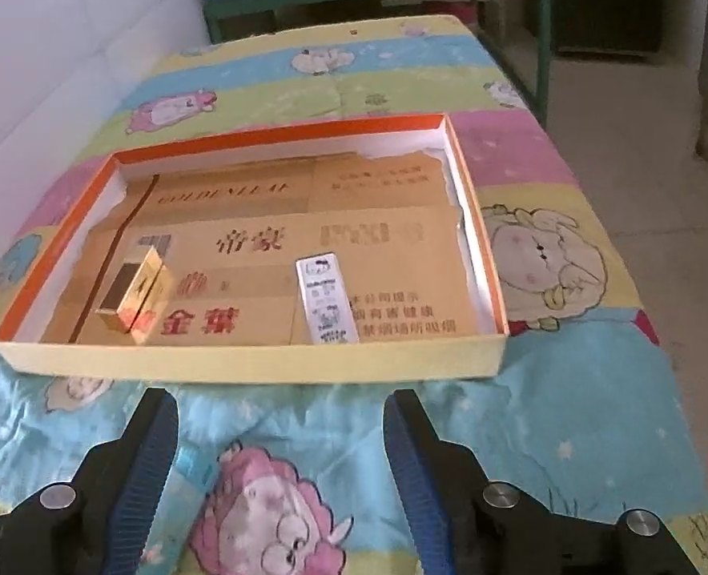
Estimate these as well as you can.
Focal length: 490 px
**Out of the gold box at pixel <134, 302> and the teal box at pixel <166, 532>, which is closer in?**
teal box

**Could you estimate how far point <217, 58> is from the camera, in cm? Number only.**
67.7

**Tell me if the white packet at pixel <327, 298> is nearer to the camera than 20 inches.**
Yep.

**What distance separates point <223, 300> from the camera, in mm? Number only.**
300

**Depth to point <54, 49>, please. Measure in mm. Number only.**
454

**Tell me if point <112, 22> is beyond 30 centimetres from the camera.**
Yep.

